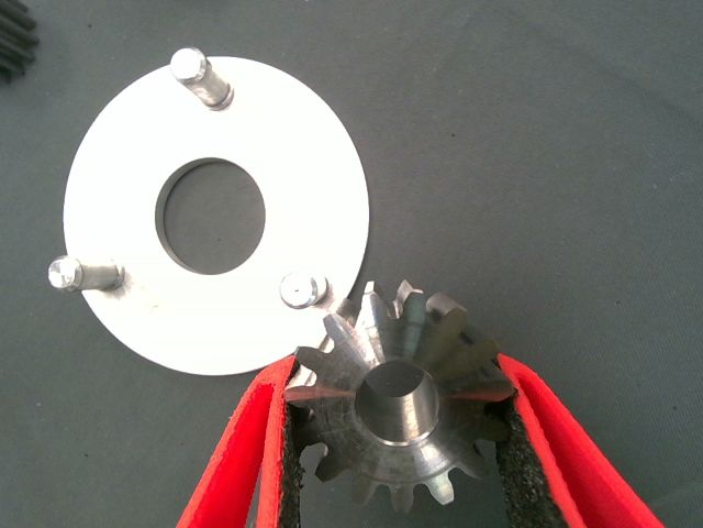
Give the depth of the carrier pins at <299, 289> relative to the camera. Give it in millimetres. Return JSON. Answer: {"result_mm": 151}
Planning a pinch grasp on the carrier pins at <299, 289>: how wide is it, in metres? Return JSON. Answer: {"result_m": 0.013}
